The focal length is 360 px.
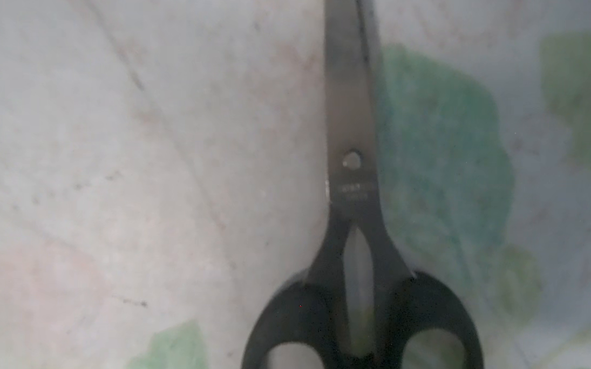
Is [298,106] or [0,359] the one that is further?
[0,359]

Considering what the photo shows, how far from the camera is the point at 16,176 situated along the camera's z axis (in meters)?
0.079

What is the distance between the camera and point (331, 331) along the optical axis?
7.9cm

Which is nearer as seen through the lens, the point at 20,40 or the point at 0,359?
the point at 20,40

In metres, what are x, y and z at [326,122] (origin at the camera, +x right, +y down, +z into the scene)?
(0.006, -0.011, 0.068)

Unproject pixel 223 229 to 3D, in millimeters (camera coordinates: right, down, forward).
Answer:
(-14, 9, 79)

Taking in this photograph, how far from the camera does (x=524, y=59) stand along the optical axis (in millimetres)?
62

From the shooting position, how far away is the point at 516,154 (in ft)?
0.223

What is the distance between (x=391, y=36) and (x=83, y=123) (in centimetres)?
5.8

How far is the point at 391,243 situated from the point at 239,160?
0.115ft

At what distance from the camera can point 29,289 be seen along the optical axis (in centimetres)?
8.8

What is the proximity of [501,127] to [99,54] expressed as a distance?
7.5 centimetres

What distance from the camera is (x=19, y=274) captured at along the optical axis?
0.086 metres

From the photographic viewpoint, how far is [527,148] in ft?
0.221

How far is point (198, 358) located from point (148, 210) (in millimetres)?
36

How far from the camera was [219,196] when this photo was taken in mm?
77

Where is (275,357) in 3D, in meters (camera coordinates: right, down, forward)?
(-0.004, 0.039, 0.089)

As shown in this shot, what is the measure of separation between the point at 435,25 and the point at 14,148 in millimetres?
80

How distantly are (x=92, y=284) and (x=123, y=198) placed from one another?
21 mm

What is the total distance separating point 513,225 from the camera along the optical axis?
73 mm
